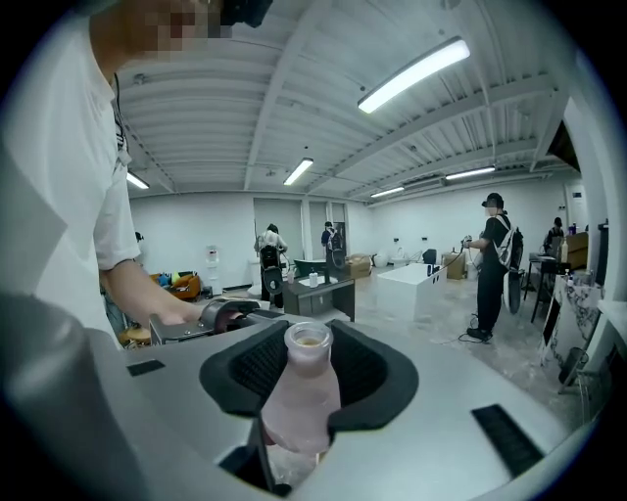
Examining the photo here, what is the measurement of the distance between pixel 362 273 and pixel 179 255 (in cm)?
527.2

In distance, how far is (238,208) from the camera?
3903mm

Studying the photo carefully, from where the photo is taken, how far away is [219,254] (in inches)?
143.70

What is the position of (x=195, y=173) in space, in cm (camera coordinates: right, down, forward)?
(-262.5, -171.8, 267.8)

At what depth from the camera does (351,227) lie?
569.2 cm

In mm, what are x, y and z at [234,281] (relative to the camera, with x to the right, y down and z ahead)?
(-2098, 920, 3813)

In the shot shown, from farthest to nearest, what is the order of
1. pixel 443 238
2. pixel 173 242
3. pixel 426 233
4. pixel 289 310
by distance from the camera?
pixel 426 233, pixel 443 238, pixel 173 242, pixel 289 310

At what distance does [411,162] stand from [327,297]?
370.6cm

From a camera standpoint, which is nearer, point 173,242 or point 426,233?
point 173,242

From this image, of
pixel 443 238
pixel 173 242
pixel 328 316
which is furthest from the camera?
pixel 443 238

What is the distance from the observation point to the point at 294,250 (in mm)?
4776

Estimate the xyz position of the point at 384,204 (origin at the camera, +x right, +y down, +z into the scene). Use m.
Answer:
(3.004, -1.794, 5.464)

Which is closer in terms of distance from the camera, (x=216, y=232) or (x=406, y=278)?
(x=406, y=278)

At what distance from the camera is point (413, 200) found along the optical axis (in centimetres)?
458.8

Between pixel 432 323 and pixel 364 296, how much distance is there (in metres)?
1.489

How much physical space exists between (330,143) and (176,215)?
4121 millimetres

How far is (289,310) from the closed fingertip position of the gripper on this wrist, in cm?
171.0

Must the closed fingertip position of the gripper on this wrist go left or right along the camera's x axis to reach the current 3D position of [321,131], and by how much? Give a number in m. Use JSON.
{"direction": "right", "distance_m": 0.197}

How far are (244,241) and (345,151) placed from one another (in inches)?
133.36

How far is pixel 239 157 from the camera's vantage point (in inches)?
97.30

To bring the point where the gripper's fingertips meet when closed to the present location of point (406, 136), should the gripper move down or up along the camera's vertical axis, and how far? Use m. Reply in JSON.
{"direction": "up", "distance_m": 1.778}

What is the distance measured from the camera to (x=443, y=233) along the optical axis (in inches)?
149.70

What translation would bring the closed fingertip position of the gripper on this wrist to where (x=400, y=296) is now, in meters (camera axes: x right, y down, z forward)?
(1.366, 0.681, 1.863)

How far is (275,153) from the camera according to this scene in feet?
8.270

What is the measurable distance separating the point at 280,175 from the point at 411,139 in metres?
3.068

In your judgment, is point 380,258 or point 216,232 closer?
point 216,232

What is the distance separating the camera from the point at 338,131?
200.9 cm
